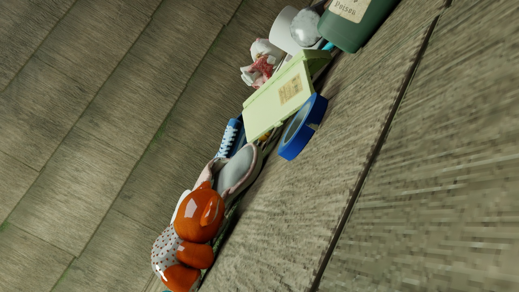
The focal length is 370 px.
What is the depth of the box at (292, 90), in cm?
63.9
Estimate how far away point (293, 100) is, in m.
0.723
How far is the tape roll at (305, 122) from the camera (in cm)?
48.8
